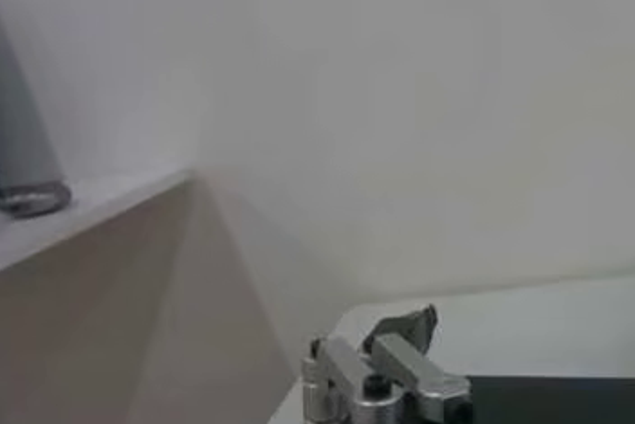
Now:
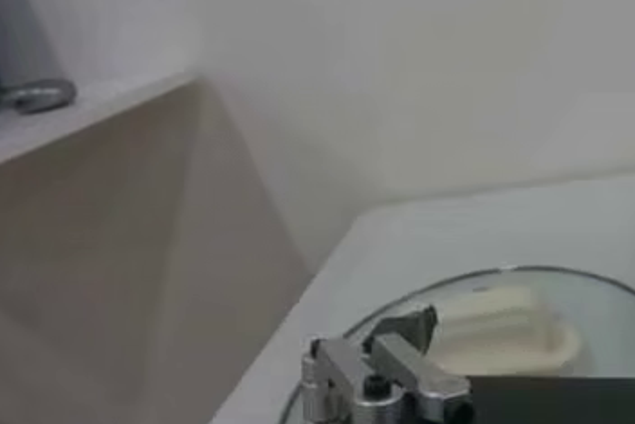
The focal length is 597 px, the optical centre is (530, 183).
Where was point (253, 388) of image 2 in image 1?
out of view
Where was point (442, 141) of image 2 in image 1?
[429, 242]
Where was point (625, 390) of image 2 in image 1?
on the gripper
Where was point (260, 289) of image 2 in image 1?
[240, 386]
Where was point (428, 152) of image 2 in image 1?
[414, 252]
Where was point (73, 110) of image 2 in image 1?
[67, 215]
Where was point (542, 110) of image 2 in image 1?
[526, 214]
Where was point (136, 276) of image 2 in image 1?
[113, 372]
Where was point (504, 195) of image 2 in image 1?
[488, 297]
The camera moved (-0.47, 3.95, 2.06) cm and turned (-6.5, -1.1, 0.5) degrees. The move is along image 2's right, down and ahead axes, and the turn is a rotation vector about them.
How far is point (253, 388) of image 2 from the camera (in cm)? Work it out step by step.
Match in image 1: out of view, so can't triangulate
Depth by eye ~ 45.9 cm
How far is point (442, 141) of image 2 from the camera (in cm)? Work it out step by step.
Match in image 1: (429, 242)
Lens distortion: small
Corrected for the turn = (429, 242) rotated by (6.5, 1.1, -0.5) degrees = (441, 175)
Parallax in y = 175 - 141 = 34 px
Pixels from centre = 175 - 183 = -8 px
Depth = (focal length * move down - pixels from centre * move ahead) / parallax = (597 * 3.95 - (-8) * 2.06) / 34 = (2358.15 - (-16.48)) / 34 = 2374.63 / 34 = 69.8 cm
